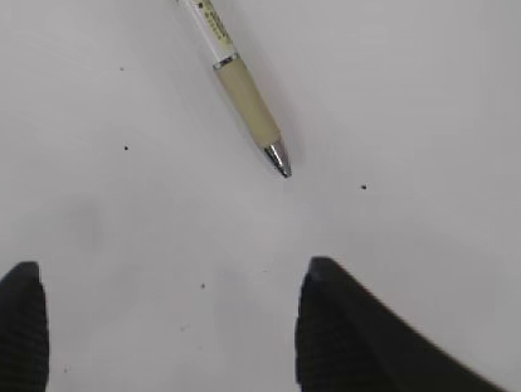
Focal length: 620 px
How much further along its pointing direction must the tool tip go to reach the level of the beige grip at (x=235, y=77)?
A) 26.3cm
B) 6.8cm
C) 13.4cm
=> C
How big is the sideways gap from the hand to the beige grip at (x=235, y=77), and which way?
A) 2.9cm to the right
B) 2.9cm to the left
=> A
